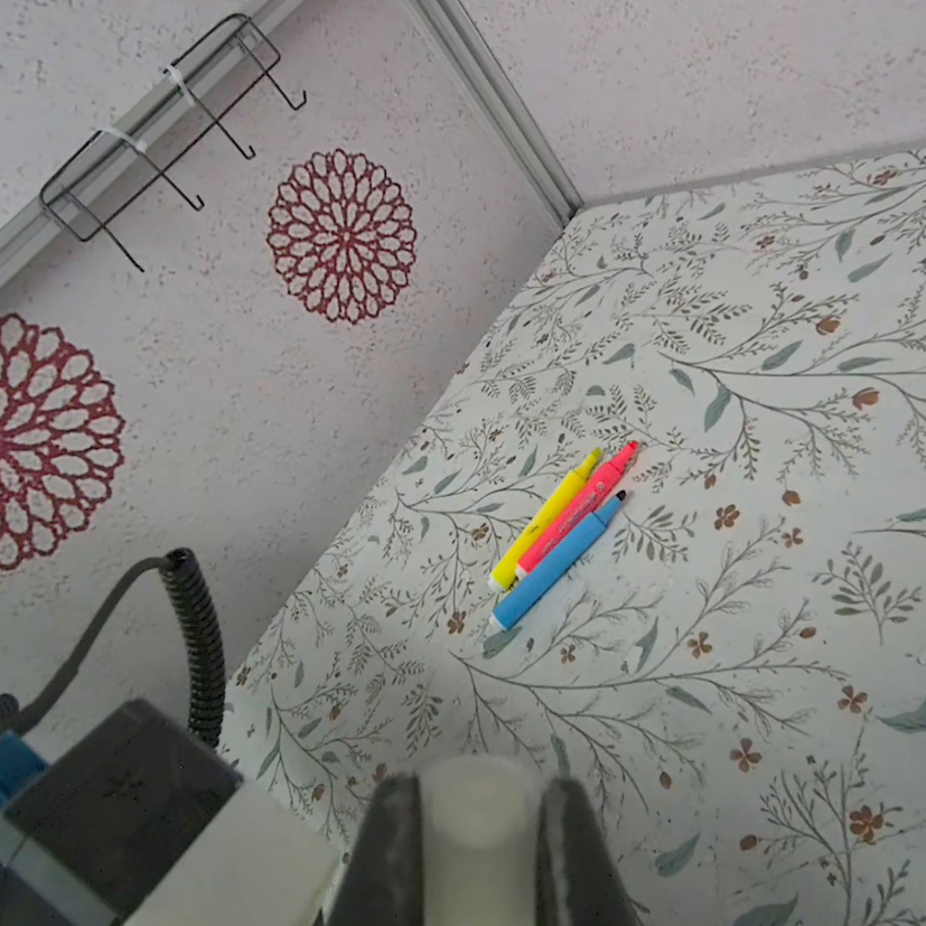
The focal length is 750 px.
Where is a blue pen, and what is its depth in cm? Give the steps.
Location: (590, 527)
Opposite edges: (492, 630), (623, 493)
Apparent size = sqrt((623 - 492)^2 + (630 - 493)^2) = 190 px
Actual size ≈ 12.3 cm
Depth = focal length * actual size / apparent size = 750 * 12.3 / 190 = 48.6 cm
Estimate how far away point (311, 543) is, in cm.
80.9
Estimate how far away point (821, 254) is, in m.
0.56
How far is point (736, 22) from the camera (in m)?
0.64
